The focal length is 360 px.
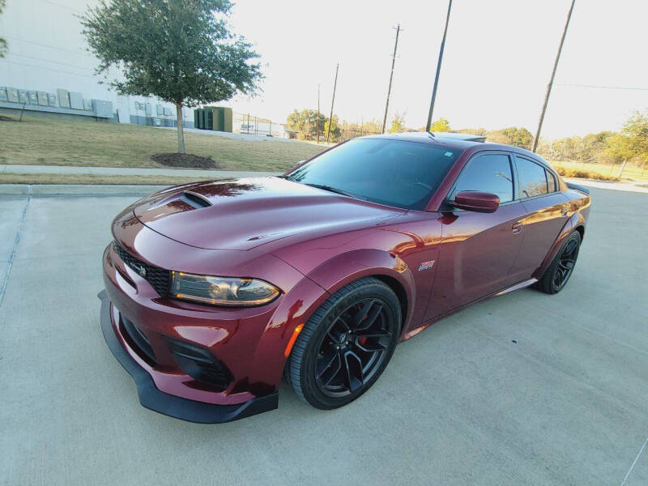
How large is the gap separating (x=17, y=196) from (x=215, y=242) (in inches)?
242

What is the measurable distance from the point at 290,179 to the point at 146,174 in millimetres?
7321

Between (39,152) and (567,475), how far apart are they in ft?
43.6

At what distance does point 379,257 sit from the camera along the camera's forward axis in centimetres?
203

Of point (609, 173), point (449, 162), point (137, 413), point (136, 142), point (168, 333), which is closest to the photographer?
point (168, 333)

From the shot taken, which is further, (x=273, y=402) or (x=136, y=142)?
(x=136, y=142)

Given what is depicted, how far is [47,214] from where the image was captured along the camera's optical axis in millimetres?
5141

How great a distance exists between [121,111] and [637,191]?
42993mm

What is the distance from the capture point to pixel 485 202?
7.64 feet

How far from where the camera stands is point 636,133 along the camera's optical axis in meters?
28.1

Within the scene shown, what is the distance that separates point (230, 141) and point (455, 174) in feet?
76.2

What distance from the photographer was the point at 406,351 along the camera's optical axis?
280cm

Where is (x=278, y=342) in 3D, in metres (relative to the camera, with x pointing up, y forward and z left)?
(-0.47, 1.72, 0.22)

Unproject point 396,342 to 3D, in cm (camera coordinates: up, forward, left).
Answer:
(-64, 233, -46)

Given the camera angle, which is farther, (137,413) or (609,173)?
(609,173)

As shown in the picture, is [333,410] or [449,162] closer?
[333,410]

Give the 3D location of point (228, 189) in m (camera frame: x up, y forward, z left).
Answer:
(0.40, 2.71, 0.71)

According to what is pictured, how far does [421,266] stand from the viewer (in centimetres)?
232

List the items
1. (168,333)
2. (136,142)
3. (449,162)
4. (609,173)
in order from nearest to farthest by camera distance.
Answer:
(168,333) → (449,162) → (136,142) → (609,173)

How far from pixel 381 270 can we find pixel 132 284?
4.31ft

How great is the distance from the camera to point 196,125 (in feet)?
141

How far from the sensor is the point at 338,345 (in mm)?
2051

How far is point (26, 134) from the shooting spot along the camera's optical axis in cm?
1476
